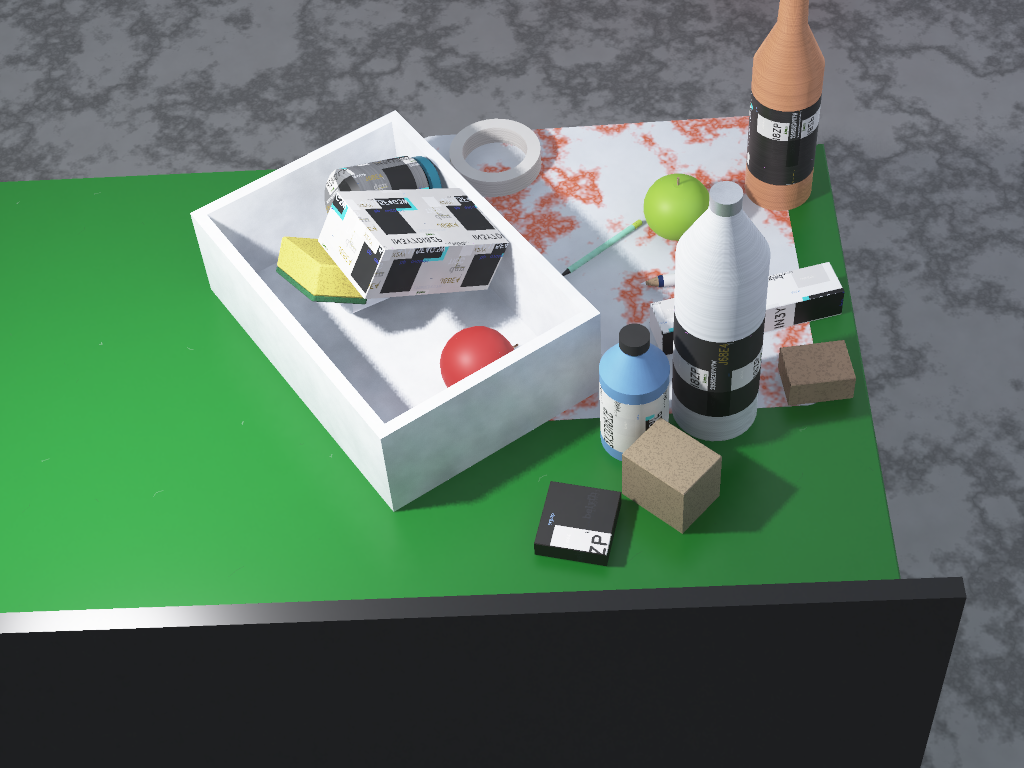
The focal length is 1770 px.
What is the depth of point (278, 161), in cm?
308.0
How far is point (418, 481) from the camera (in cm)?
175.8
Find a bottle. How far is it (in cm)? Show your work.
Position in the image: (719, 319)
Edge pixels: (674, 307), (764, 314)
Apparent size = sqrt((764 - 674)^2 + (314 - 307)^2) = 90 px
Actual size: about 8.6 cm
Distance from the camera = focal length * actual size / apparent size = 1770 * 8.6 / 90 = 169.1 cm
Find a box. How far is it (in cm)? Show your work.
Position in the image: (816, 372)
Edge pixels: (781, 377), (852, 368)
Apparent size = sqrt((852 - 781)^2 + (377 - 368)^2) = 72 px
Actual size: about 7.4 cm
Distance from the camera = focal length * actual size / apparent size = 1770 * 7.4 / 72 = 181.9 cm
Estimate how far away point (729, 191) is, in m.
1.589
